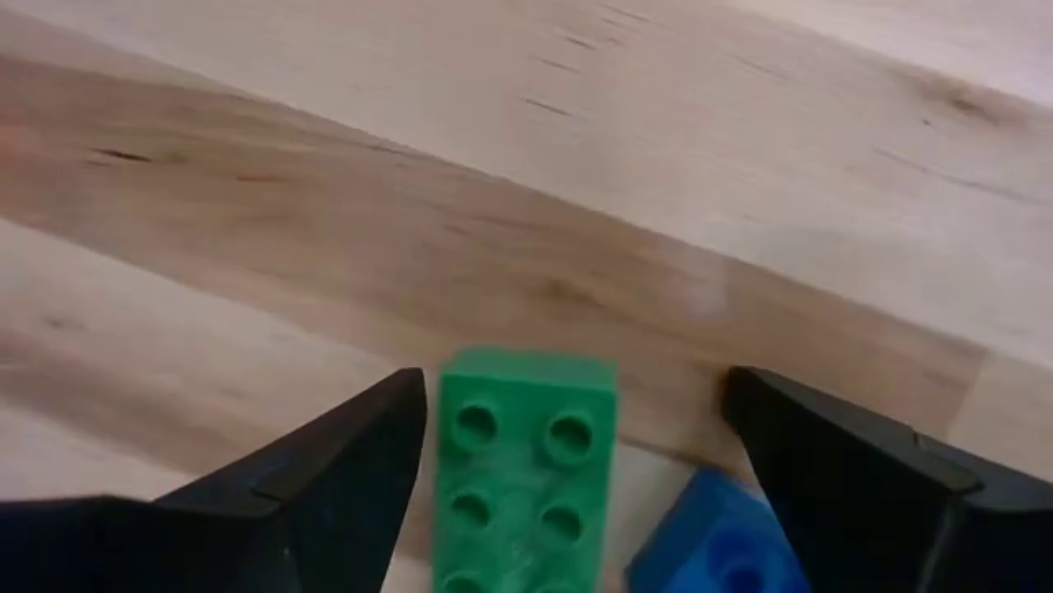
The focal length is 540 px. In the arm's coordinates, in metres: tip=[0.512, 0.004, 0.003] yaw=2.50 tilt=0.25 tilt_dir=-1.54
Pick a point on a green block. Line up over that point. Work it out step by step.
Green block: at (525, 471)
Where the gripper would land: (588, 387)
Gap right in the picture ≈ -0.010 m
Gap up in the picture ≈ -0.011 m
Picture right, in the arm's axes = (cos(yaw), sin(yaw)) = (cos(2.50), sin(2.50)) = (-0.801, 0.598)
Picture up, in the arm's axes = (-sin(yaw), cos(yaw)) = (-0.598, -0.801)
Move = gap right × picture right + gap up × picture up = -0.010 × (-0.801, 0.598) + (-0.011) × (-0.598, -0.801) = (0.015, 0.003) m
New position = tip + move = (0.512, 0.004) + (0.015, 0.003) = (0.527, 0.007) m
Length of the move = √(0.015² + 0.003²) = 0.015 m
Already lined up (within 0.02 m)? 0.015 < 0.02, so yes
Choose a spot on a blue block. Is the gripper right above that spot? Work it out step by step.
Blue block: at (718, 549)
Where the gripper would land: (588, 387)
Gap right in the picture ≈ 0.026 m
Gap up in the picture ≈ -0.028 m
Picture right, in the arm's axes = (cos(yaw), sin(yaw)) = (cos(2.50), sin(2.50)) = (-0.801, 0.598)
Picture up, in the arm's axes = (-sin(yaw), cos(yaw)) = (-0.598, -0.801)
Move = gap right × picture right + gap up × picture up = 0.026 × (-0.801, 0.598) + (-0.028) × (-0.598, -0.801) = (-0.004, 0.038) m
New position = tip + move = (0.512, 0.004) + (-0.004, 0.038) = (0.508, 0.042) m
Length of the move = √((-0.004)² + 0.038²) = 0.038 m
Lined up (within 0.02 m)? 0.038 ≥ 0.02, so no
